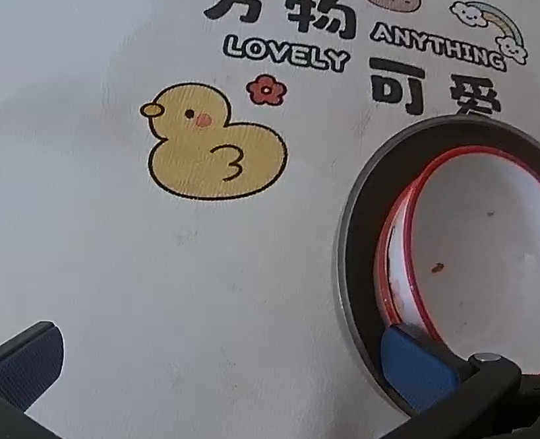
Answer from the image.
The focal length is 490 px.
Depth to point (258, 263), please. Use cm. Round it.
22 centimetres or so.
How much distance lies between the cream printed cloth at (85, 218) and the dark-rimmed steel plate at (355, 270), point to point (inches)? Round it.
Approximately 5 inches.
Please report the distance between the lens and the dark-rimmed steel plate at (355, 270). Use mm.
I'd estimate 163 millimetres.
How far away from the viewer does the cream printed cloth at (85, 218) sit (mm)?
Close to 211 millimetres.
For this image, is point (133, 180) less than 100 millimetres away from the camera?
no
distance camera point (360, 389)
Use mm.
It's roughly 203 millimetres from the lens.
